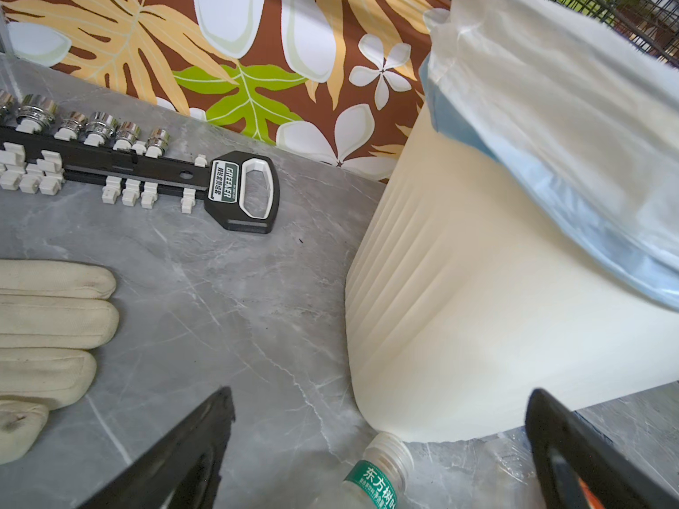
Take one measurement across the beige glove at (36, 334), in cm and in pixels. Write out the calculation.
True size: about 12.7 cm
Edges: (36, 260), (36, 437)
Size in the image = 437 - 260 = 177 px
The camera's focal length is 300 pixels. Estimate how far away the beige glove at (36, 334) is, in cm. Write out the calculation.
Distance from the camera = focal length * true size / size in the image = 300 * 12.7 / 177 = 21.5 cm
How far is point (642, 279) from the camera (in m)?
0.093
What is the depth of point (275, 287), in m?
0.329
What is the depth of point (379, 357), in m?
0.235
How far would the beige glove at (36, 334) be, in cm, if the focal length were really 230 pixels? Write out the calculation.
Distance from the camera = focal length * true size / size in the image = 230 * 12.7 / 177 = 16.5 cm
